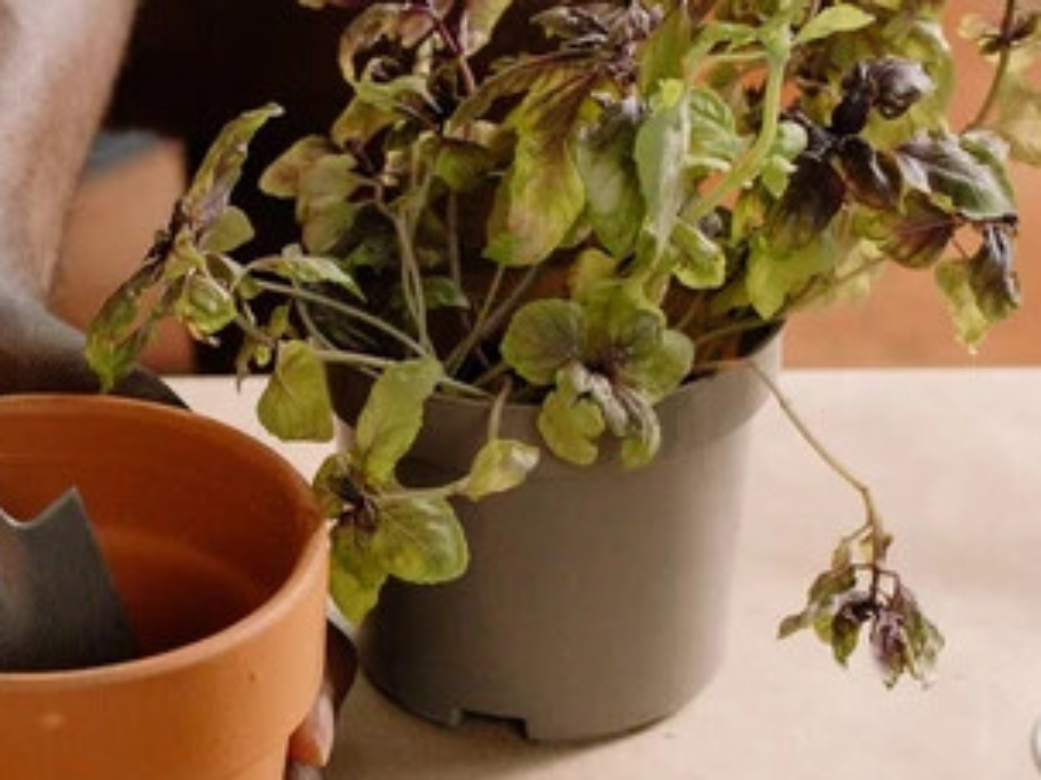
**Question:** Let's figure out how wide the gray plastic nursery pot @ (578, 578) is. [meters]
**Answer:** Probably around 0.116 meters.

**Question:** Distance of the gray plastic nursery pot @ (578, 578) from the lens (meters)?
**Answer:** Roughly 1.249 meters.

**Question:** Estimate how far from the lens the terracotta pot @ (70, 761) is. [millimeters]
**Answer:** Its depth is about 1142 millimeters.

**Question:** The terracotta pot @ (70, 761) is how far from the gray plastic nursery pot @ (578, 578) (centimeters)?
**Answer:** They're about 16.3 centimeters apart.

